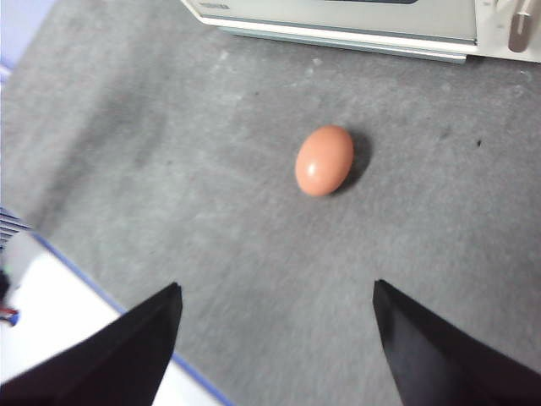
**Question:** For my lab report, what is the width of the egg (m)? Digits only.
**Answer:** 0.042

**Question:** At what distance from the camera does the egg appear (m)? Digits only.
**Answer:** 0.287

